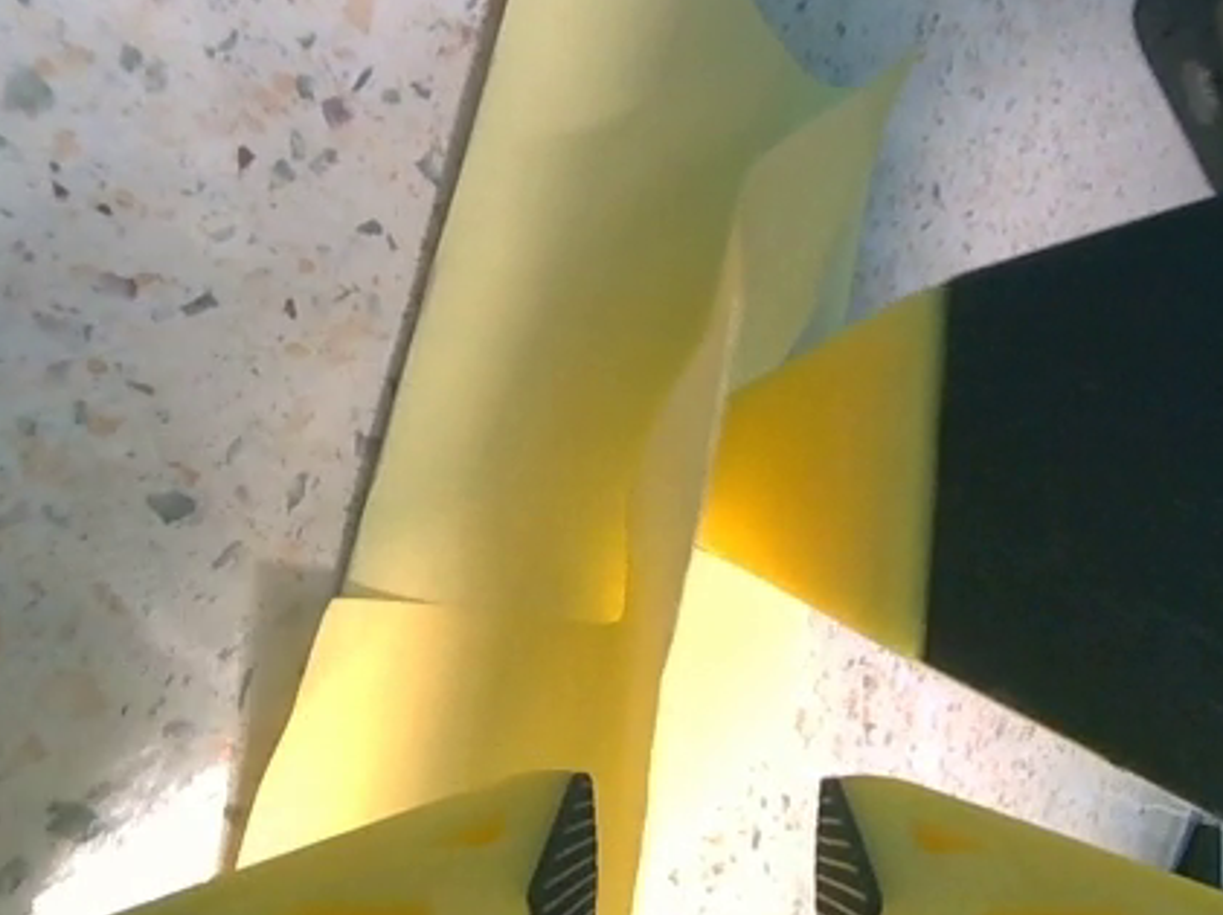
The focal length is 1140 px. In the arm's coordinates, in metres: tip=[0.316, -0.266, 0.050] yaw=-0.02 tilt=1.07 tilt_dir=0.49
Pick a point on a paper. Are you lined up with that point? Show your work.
Paper: at (602, 297)
Where the gripper would land if it went straight down: (369, 738)
Error right in the picture: about 0.037 m
Error up in the picture: about 0.048 m
Picture right, in the arm's axes = (cos(yaw), sin(yaw)) = (cos(-0.02), sin(-0.02)) = (1.000, -0.020)
Picture up, in the arm's axes = (-sin(yaw), cos(yaw)) = (0.020, 1.000)
Move = error right * picture right + error up * picture up = 0.037 * (1.000, -0.020) + 0.048 * (0.020, 1.000) = (0.038, 0.047) m
Goal = tip + move = (0.316, -0.266) + (0.038, 0.047) = (0.354, -0.219) m
Distance to move = sqrt(0.038^2 + 0.047^2) = 0.060 m
Lined up (within 0.02 m)? 0.060 >= 0.02, so no
